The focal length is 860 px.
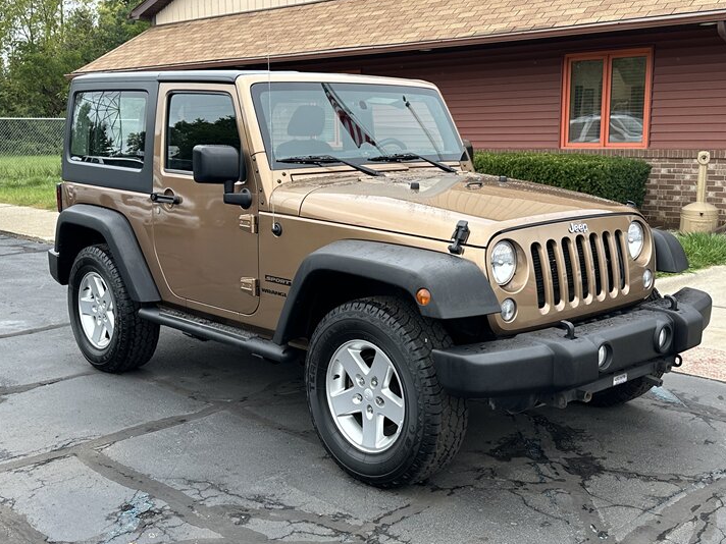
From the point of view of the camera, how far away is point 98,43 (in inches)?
1830

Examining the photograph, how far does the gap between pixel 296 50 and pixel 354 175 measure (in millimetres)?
12121

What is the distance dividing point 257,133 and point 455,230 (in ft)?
4.69

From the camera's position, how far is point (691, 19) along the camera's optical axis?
11.0m

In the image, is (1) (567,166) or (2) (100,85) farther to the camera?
(1) (567,166)

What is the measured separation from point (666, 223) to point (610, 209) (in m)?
8.95

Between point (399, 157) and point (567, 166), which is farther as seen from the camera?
point (567, 166)

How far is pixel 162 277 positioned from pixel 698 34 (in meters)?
9.49

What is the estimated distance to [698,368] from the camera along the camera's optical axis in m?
5.86

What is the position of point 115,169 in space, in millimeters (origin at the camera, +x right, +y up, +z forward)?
(-1583, 656, 5521)

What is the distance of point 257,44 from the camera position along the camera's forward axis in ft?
58.3

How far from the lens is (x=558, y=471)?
13.6ft

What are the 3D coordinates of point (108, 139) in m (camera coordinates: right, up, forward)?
(-1.68, 0.88, 5.69)

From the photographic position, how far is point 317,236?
421 centimetres

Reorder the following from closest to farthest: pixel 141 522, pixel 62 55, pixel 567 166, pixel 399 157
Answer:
pixel 141 522 < pixel 399 157 < pixel 567 166 < pixel 62 55

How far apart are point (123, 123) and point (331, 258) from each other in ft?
7.65

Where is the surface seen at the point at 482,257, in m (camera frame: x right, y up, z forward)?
(0.50, 0.06, 3.61)

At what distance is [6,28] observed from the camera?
4413 cm

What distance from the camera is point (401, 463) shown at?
3.75 m

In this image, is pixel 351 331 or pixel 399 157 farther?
pixel 399 157

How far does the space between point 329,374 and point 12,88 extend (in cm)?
4106

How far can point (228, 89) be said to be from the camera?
474 cm

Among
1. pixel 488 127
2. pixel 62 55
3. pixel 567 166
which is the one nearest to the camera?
pixel 567 166
